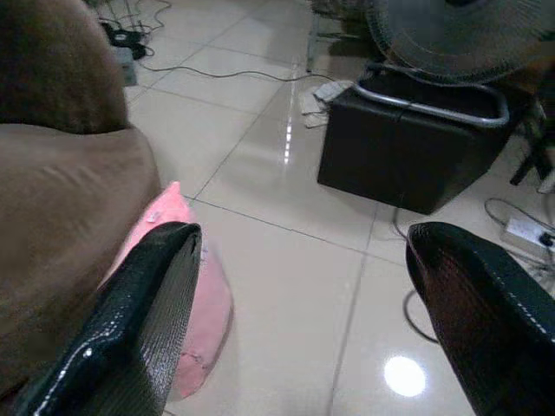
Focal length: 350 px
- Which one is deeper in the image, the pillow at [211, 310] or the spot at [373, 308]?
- The spot at [373, 308] is deeper.
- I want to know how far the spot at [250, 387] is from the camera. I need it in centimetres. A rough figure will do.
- That's 76 centimetres.
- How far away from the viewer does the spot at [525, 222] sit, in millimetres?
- I'd say 1079 millimetres.
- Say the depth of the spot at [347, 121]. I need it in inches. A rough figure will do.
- Around 39 inches.
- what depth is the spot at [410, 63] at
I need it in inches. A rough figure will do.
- I'd estimate 37 inches.
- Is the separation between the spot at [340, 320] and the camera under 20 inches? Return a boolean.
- False
